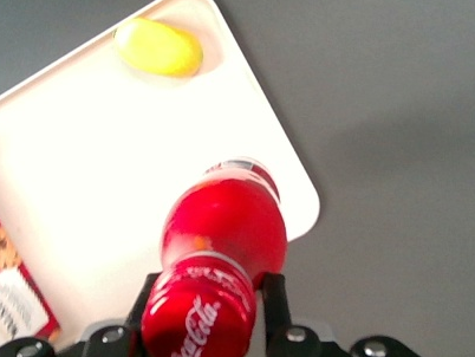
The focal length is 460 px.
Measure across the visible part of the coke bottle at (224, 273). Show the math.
Real span ≈ 3.3 cm
Edges: (161, 258), (259, 282)
Apparent span = sqrt((259 - 161)^2 + (282 - 258)^2) = 101 px
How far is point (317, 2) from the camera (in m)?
0.420
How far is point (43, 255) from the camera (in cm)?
48.3
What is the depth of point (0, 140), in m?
0.471
